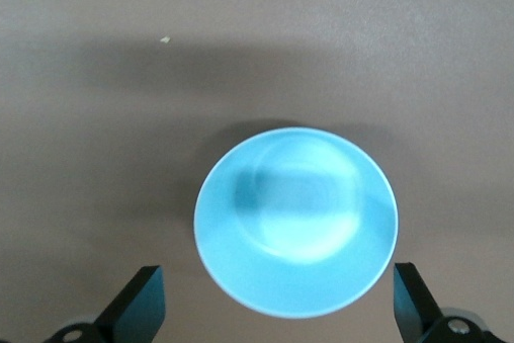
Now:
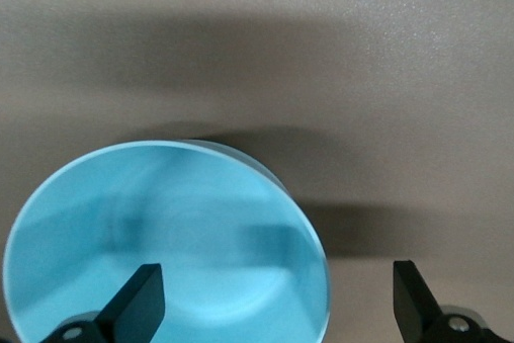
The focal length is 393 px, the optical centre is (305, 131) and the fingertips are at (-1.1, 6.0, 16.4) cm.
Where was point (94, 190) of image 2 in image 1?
[245, 162]
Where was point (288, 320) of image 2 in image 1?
[365, 248]
